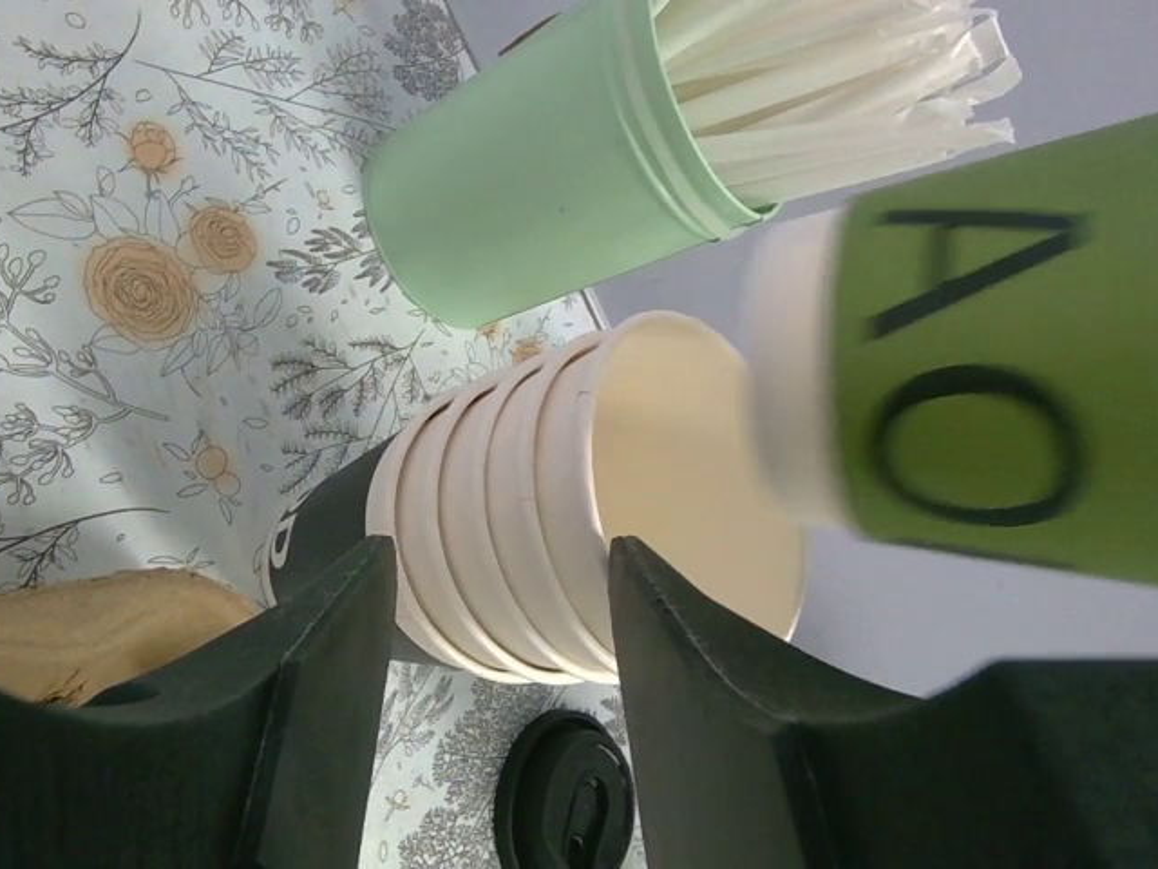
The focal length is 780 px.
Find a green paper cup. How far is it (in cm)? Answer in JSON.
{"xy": [547, 185], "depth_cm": 30.0}
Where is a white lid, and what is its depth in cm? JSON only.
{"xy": [791, 270], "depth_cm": 12.7}
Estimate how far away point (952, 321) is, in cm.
11.0
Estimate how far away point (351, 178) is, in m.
0.354
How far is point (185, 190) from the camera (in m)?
0.293
